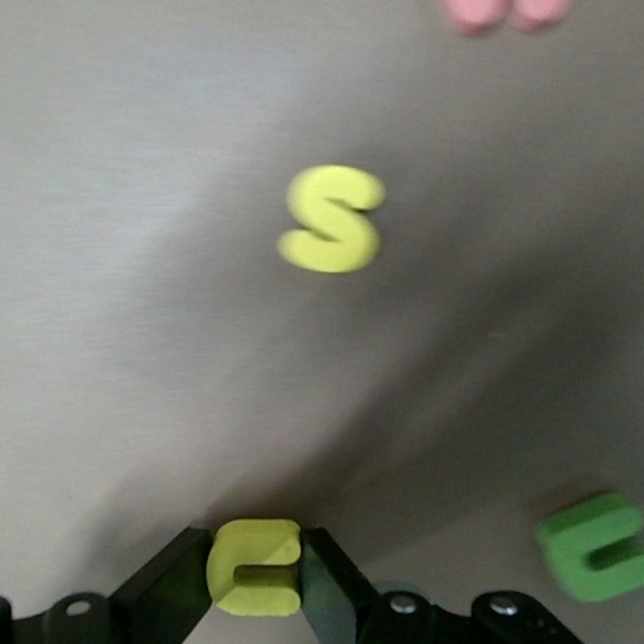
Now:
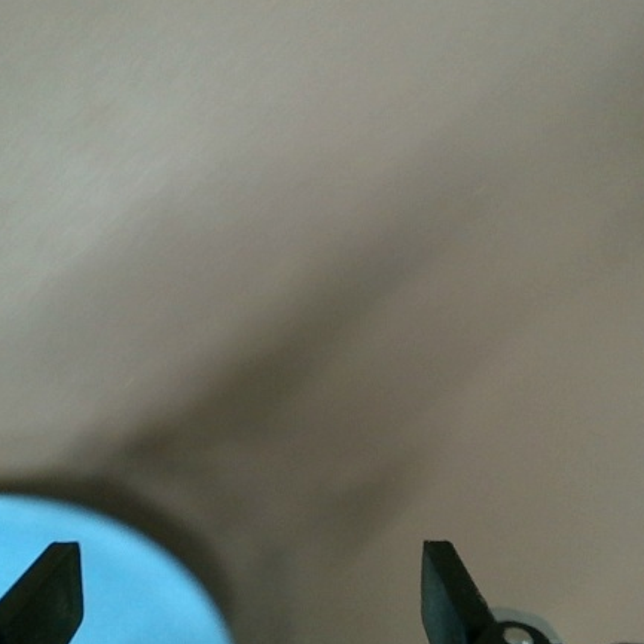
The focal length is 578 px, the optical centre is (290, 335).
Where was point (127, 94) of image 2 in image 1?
out of view
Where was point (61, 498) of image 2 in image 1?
out of view
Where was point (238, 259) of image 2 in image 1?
out of view
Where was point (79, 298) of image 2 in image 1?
out of view
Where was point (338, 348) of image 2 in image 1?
out of view
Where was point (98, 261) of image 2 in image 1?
out of view
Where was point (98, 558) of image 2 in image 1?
out of view
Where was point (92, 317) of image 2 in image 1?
out of view
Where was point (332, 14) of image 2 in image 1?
out of view
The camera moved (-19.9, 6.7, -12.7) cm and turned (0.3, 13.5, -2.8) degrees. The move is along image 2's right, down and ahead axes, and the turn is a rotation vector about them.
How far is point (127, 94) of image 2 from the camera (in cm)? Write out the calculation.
In image 1: out of view, so can't triangulate
Estimated depth ≈ 21.5 cm
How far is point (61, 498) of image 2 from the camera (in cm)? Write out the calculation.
In image 1: out of view, so can't triangulate
Estimated depth ≈ 23.5 cm
